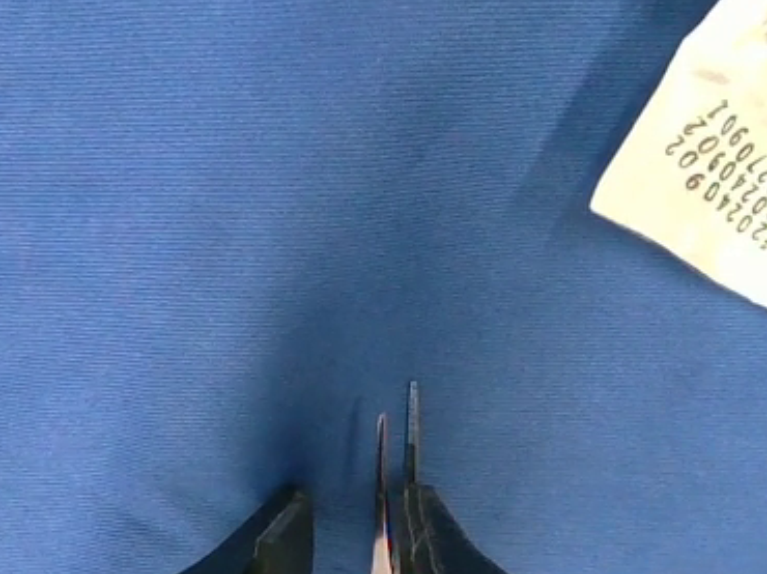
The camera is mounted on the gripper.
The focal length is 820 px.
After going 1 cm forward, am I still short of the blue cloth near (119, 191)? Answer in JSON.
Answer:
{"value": true}
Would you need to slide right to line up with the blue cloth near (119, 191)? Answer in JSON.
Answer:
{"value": false}
